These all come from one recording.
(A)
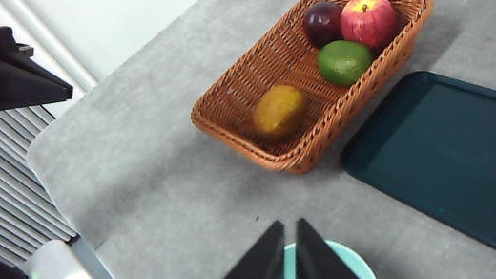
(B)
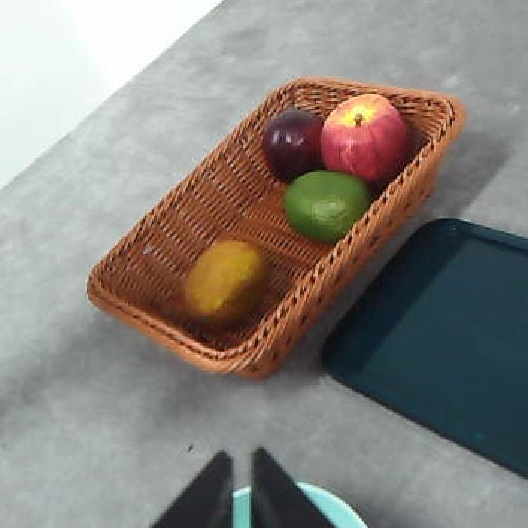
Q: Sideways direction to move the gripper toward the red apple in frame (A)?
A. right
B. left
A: A. right
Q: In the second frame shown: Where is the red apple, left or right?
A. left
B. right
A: B. right
